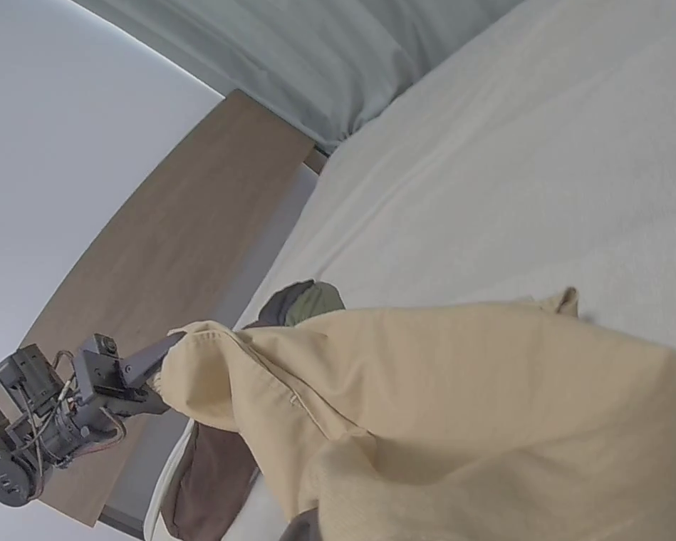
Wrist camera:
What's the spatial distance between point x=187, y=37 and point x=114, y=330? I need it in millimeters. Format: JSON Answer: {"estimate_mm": 1103}
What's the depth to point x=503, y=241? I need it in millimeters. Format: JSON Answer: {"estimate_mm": 348}
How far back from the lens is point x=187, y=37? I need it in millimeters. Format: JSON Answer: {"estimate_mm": 1237}
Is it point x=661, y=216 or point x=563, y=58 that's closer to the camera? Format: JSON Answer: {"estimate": "point x=661, y=216"}
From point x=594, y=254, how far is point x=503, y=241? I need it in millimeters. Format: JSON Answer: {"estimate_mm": 105}
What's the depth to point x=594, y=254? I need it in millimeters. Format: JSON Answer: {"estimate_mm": 249}
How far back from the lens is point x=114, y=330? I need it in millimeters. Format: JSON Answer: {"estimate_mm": 882}
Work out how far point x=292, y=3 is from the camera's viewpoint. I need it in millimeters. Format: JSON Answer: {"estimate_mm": 1076}
